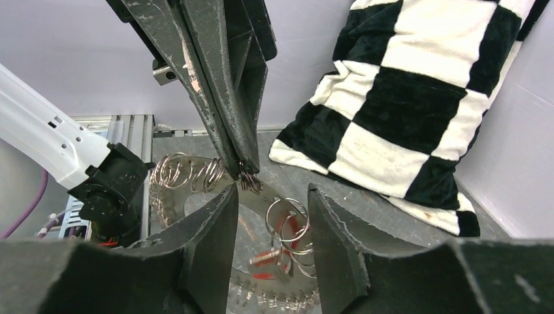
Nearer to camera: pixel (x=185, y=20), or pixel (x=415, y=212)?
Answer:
Pixel (x=185, y=20) is nearer.
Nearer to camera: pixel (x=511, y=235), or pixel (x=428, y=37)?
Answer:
Pixel (x=428, y=37) is nearer.
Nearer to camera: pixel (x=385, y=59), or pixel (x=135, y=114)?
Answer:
Pixel (x=385, y=59) is nearer.
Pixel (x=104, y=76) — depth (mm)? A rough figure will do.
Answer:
Approximately 594mm.
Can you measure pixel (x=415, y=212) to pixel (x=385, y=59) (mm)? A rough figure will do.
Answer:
That's roughly 312mm.
